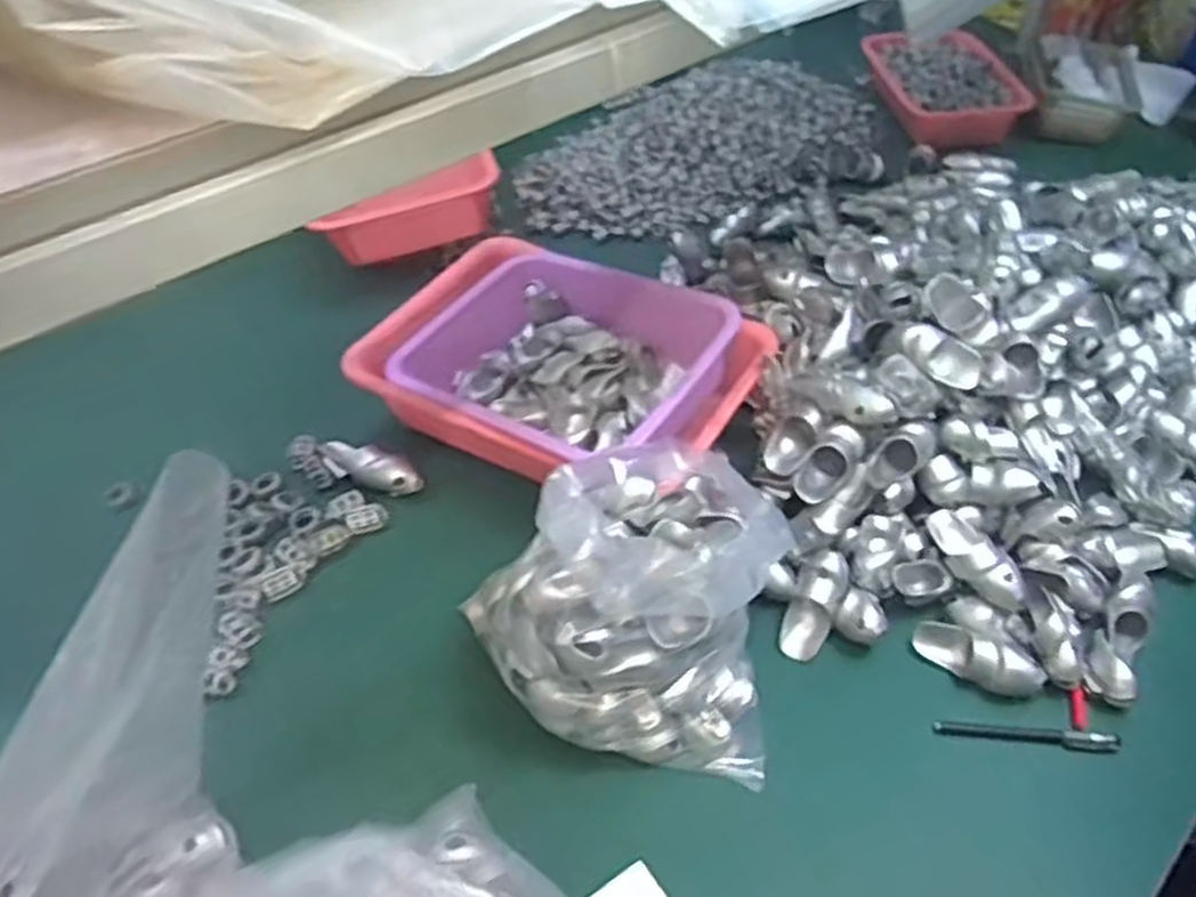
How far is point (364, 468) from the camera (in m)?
0.830
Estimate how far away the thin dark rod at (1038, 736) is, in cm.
70.4
